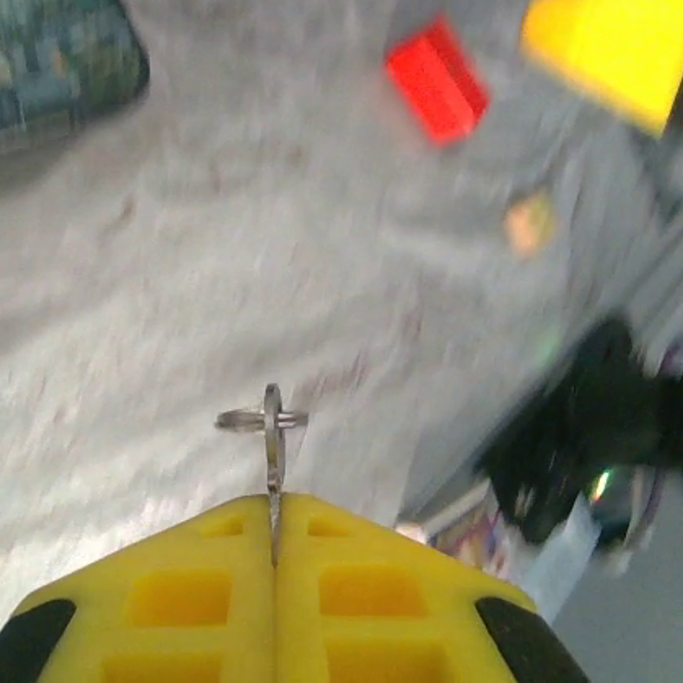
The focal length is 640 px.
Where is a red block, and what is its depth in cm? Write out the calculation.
Location: (429, 67)
Edge pixels: (412, 38), (472, 130)
Size in pixels = sqrt((472 - 412)^2 + (130 - 38)^2) = 110 px
Real size ≈ 6.2 cm
Depth = focal length * real size / size in pixels = 640 * 6.2 / 110 = 36.1 cm
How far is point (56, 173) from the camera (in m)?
0.249
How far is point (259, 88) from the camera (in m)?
0.314
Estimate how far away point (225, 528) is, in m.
0.081
